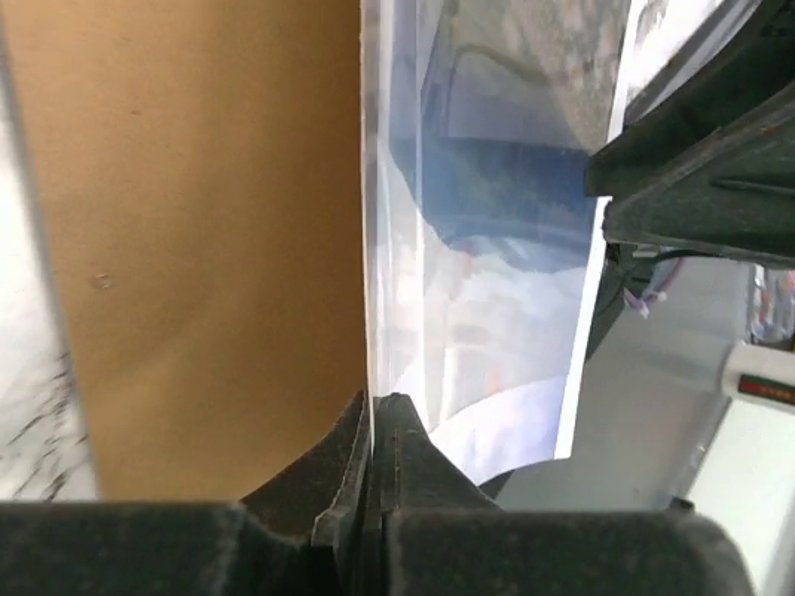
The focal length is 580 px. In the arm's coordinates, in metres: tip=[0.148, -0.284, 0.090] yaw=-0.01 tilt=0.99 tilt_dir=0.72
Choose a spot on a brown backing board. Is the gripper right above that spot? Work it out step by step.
Brown backing board: pixel (187, 97)
Where the gripper would land: (223, 348)
Offset right in the image ≈ -0.007 m
Offset up in the image ≈ 0.079 m
Image right, in the arm's axes = (cos(yaw), sin(yaw)) = (cos(-0.01), sin(-0.01)) = (1.000, -0.010)
Image up, in the arm's axes = (-sin(yaw), cos(yaw)) = (0.010, 1.000)
Move = offset right × image right + offset up × image up = -0.007 × (1.000, -0.010) + 0.079 × (0.010, 1.000) = (-0.006, 0.079) m
Target = tip + move = (0.148, -0.284) + (-0.006, 0.079) = (0.142, -0.205) m
Distance to move = √((-0.006)² + 0.079²) = 0.079 m
Lined up (within 0.02 m)? 0.079 ≥ 0.02, so no
